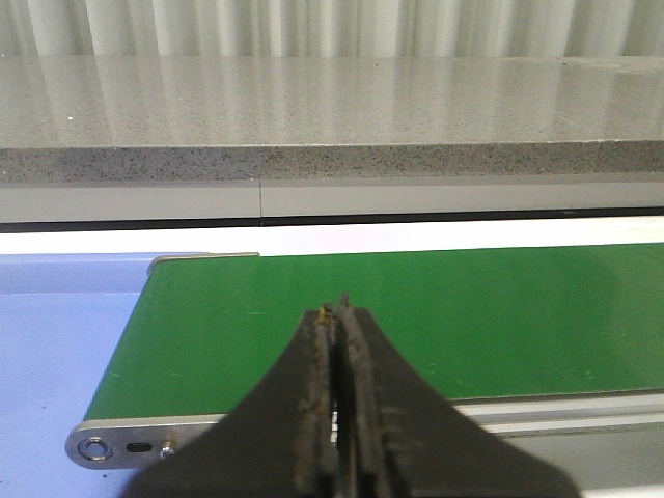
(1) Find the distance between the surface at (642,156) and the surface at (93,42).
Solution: 96.8 centimeters
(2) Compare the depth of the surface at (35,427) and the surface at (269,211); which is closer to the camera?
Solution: the surface at (35,427)
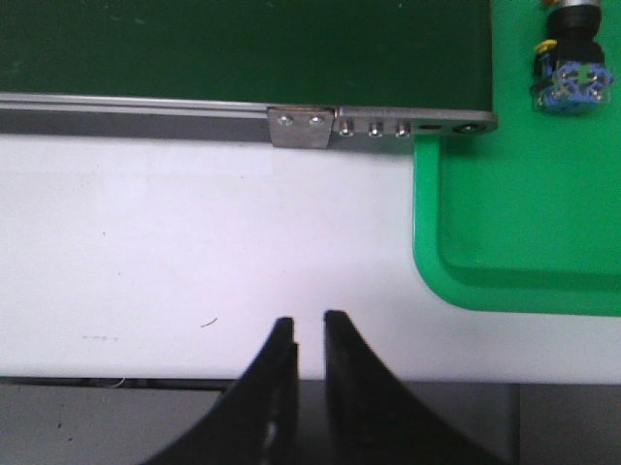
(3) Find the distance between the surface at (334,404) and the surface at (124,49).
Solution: 19.3 centimeters
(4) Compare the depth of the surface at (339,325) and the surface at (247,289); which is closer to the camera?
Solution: the surface at (339,325)
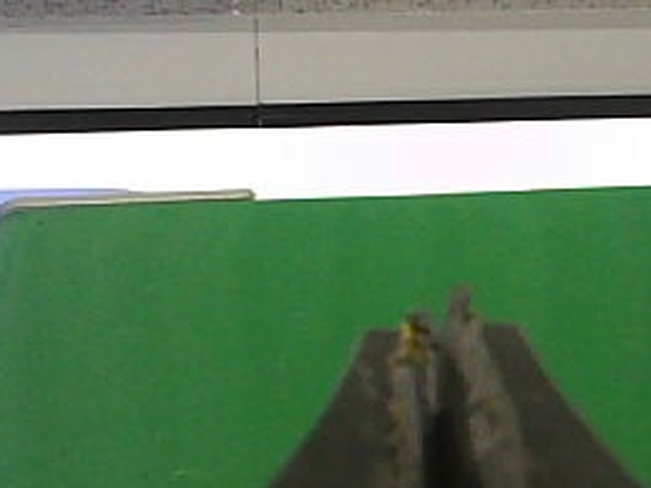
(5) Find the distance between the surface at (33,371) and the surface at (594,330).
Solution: 14.1 centimeters
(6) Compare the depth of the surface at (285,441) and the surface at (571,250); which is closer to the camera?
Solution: the surface at (285,441)
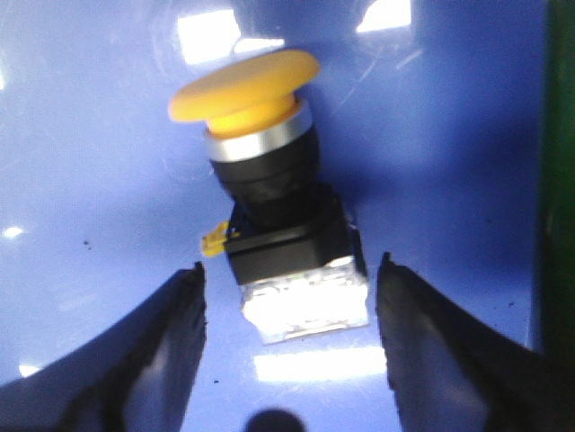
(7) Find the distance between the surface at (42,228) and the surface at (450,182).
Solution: 13.8 centimeters
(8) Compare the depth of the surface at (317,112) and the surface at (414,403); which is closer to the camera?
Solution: the surface at (414,403)
